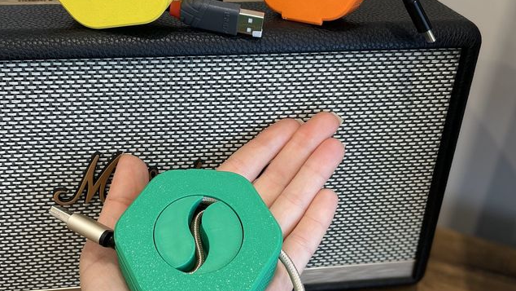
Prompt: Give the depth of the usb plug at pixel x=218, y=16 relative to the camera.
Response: about 44.4 cm

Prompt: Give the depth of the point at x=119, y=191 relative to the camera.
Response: about 45.1 cm

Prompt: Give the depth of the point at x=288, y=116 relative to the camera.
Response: about 47.7 cm

